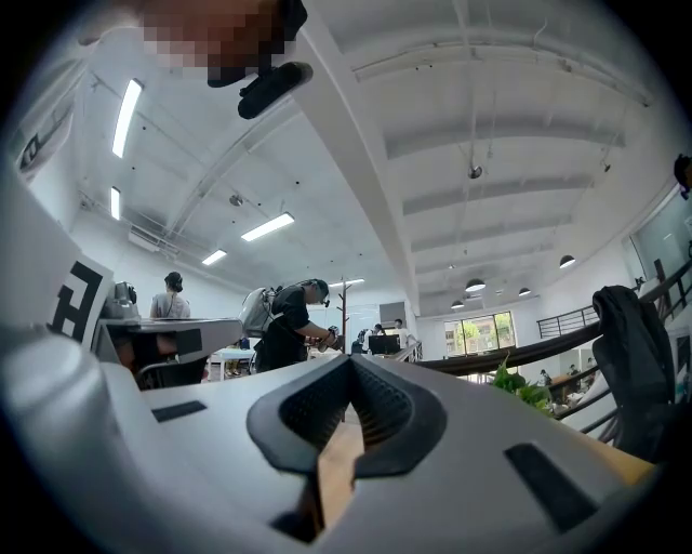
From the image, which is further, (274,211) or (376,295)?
(376,295)

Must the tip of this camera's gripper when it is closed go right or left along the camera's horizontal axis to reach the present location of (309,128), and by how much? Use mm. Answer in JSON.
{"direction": "left", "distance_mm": 547}

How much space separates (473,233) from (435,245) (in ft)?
3.888

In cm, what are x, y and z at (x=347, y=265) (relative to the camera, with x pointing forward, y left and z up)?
(604.7, 4.1, 34.9)

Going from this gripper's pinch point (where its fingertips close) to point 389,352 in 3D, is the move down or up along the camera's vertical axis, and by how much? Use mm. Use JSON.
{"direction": "down", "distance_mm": 2019}

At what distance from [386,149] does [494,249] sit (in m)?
5.046

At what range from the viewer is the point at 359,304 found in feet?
21.554

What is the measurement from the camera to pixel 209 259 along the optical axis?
3.480 meters

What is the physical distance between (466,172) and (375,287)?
4.964 m

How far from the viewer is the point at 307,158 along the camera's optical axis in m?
2.300

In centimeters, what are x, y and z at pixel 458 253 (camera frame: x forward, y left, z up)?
(480.3, -364.7, 70.5)

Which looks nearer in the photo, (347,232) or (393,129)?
(393,129)

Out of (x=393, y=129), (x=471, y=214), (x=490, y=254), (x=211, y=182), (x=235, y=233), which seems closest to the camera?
(x=393, y=129)

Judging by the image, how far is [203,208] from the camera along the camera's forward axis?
2922mm

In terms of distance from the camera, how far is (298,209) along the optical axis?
3.403m

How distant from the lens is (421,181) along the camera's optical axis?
9.021 ft

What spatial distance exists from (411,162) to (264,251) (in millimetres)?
4756

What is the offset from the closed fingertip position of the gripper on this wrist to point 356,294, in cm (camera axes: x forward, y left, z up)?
(666.8, -32.2, -77.5)

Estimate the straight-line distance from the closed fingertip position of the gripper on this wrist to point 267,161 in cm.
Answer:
319.8

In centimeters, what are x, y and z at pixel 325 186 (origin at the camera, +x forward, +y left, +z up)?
(287.6, 43.2, 168.1)

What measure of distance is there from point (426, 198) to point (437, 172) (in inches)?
26.13

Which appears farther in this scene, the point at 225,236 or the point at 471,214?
the point at 225,236

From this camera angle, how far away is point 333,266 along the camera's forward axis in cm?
609.3

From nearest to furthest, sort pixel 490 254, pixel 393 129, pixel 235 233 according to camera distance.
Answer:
pixel 393 129, pixel 235 233, pixel 490 254

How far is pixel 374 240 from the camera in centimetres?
458.4

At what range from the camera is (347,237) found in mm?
4460

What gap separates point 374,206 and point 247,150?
2217mm
